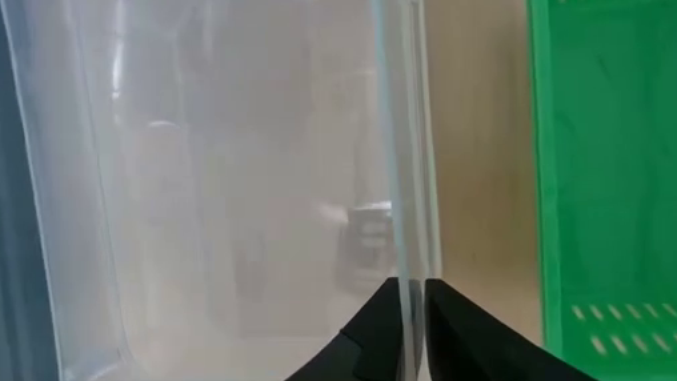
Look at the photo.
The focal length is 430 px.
Question: which direction should the robot hand go, and how much, to face the green basket at (x=669, y=59) straight on
(1) right 10.7 centimeters, down 6.0 centimeters
(2) left 10.7 centimeters, down 6.0 centimeters
(3) left 10.7 centimeters, up 6.0 centimeters
(4) right 10.7 centimeters, up 6.0 centimeters
Answer: (4)

Question: how far ahead along the gripper direction is the green basket at (x=669, y=59)
(1) 4.9 centimeters
(2) 8.8 centimeters
Answer: (2)

